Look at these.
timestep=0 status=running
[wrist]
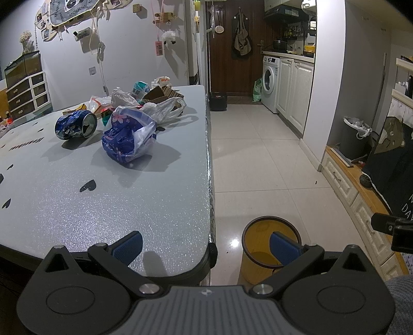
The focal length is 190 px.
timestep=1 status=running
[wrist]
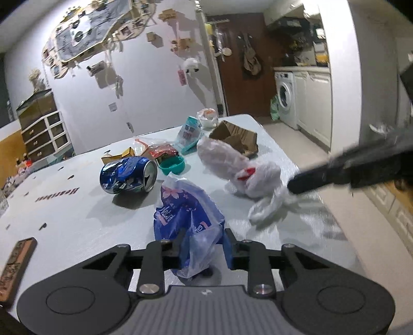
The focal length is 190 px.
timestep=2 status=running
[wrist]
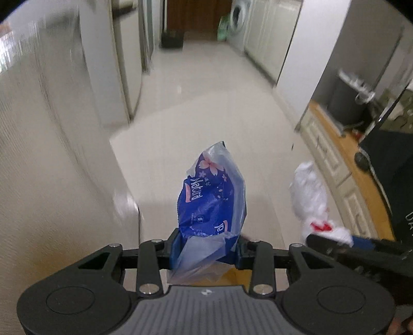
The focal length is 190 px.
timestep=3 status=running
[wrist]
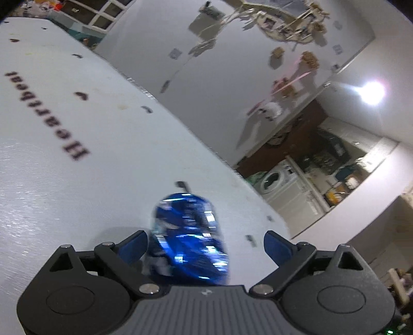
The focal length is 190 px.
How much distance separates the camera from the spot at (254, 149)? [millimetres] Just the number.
1059
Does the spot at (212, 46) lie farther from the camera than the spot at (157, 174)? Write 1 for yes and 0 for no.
1
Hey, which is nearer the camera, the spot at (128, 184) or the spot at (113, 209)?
spot at (113, 209)
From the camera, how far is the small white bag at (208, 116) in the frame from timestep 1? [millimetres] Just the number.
577
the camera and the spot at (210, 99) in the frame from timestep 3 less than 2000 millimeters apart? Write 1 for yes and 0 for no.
1
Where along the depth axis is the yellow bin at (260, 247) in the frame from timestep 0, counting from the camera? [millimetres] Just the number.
942
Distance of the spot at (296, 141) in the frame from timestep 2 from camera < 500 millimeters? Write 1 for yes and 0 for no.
0
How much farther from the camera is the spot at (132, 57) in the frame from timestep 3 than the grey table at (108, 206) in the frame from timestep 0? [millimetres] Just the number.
650
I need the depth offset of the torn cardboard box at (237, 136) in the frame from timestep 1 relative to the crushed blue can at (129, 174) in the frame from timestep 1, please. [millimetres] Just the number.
65
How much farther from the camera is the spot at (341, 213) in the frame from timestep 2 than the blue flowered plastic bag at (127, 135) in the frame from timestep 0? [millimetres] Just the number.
571
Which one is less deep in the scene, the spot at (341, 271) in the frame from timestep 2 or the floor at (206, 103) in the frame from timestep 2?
spot at (341, 271) in the frame from timestep 2
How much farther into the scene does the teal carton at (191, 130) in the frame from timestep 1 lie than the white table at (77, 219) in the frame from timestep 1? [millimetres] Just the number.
139
